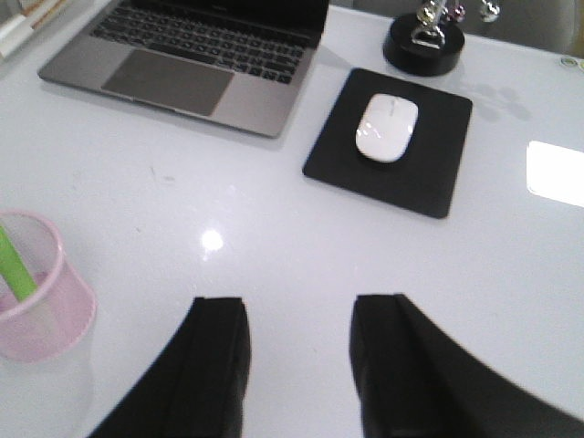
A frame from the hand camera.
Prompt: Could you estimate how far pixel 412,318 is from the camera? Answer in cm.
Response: I'd estimate 10 centimeters.

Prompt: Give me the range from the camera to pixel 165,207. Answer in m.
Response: The camera is 0.45 meters from pixel 165,207.

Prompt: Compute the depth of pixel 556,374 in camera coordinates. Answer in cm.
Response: 39 centimeters or so.

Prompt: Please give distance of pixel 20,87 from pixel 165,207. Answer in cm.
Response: ~25 centimeters

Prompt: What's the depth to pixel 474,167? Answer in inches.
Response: Around 20 inches.

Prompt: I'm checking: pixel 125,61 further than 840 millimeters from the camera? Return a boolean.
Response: false

